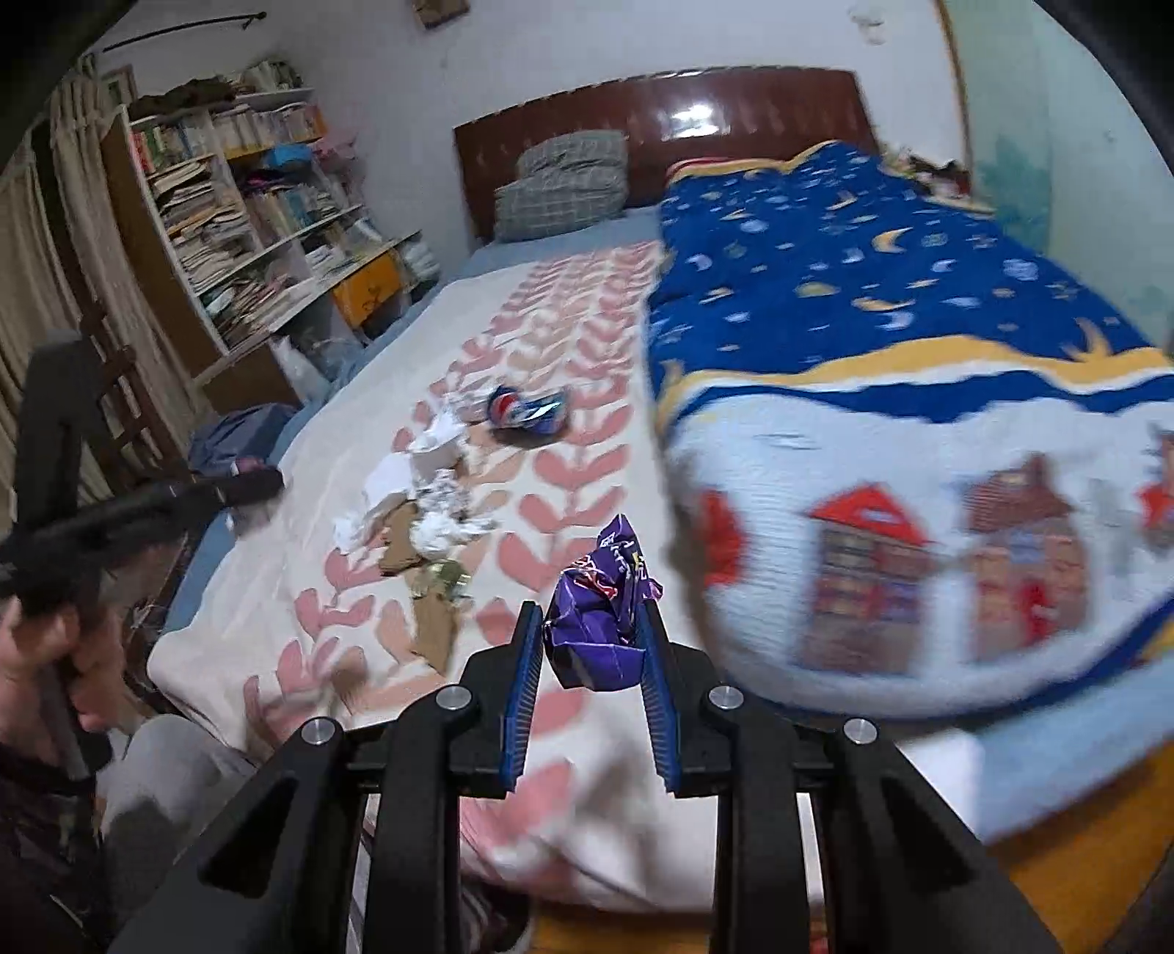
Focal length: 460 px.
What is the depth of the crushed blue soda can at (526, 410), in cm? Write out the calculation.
Actual span ≈ 9.9 cm
Endpoints: (487, 408), (568, 413)
Apparent span = sqrt((568 - 487)^2 + (413 - 408)^2) = 81 px
Depth = focal length * actual span / apparent span = 460 * 9.9 / 81 = 56.2 cm
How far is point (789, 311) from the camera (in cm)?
46.3
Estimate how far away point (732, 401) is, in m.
0.29
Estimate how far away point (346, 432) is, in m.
0.67
